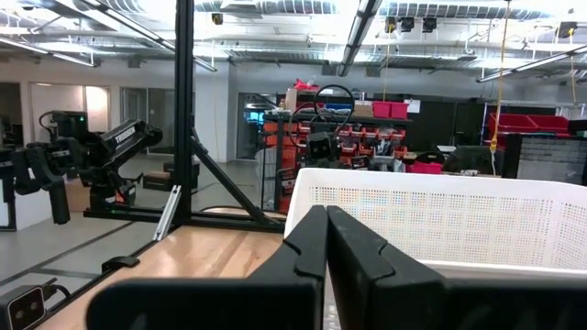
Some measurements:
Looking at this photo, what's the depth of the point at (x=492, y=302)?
1.4 inches
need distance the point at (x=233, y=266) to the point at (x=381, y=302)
21.9 inches
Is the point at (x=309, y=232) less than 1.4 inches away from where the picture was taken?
no
